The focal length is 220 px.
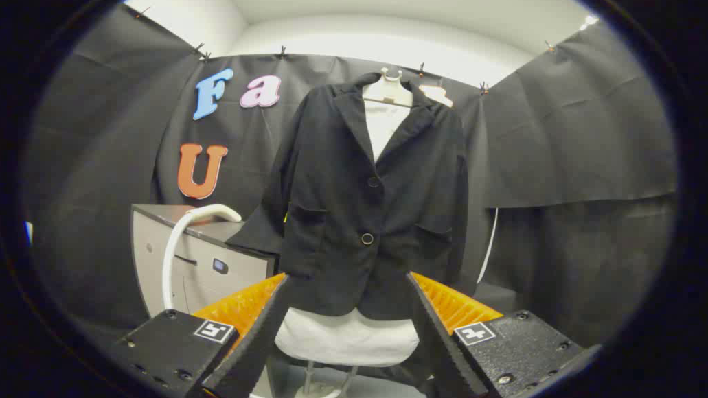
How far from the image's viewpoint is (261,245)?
40.3 cm

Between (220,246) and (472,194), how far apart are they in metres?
1.002

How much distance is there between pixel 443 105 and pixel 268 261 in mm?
600

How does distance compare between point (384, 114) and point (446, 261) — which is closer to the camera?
point (446, 261)

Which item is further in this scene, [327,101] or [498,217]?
[498,217]

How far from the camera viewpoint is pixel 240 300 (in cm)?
10.0

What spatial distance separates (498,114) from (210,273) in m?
1.291

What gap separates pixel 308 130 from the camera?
0.460m

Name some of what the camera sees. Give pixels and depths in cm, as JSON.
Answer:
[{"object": "black jacket", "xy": [358, 215], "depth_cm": 41.4}, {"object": "grey cabinet", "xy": [200, 263], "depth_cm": 39.9}]

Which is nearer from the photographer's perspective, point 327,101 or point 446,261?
point 446,261

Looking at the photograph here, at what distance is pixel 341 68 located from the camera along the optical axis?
3.061 feet

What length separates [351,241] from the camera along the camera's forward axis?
40.3cm

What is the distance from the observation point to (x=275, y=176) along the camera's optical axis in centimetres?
46.6

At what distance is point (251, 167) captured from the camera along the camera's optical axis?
880 millimetres

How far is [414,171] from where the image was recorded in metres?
0.440

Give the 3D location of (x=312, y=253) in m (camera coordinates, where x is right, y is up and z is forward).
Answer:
(-0.076, -0.115, 0.389)

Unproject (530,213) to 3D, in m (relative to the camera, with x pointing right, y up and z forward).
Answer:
(0.705, -0.077, 0.672)

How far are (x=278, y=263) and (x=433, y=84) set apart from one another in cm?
118.1
